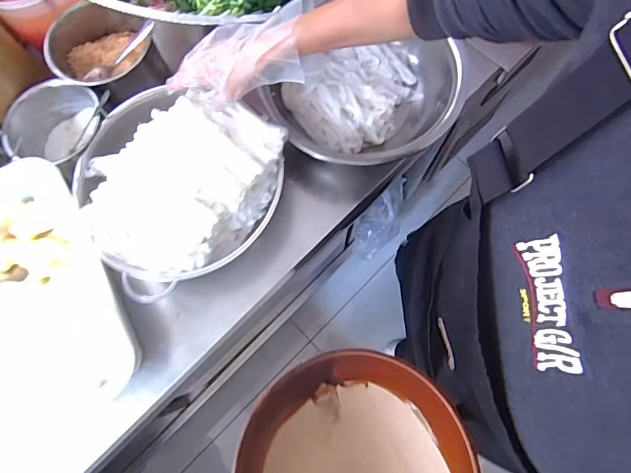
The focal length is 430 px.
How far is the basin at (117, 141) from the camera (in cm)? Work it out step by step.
Endpoints: (92, 138), (253, 244)
Actual size ~ 26.2 cm
Apparent size = sqrt((253 - 92)**2 + (244 - 138)**2) = 193 px
Depth = focal length * actual size / apparent size = 430 * 26.2 / 193 = 58.4 cm
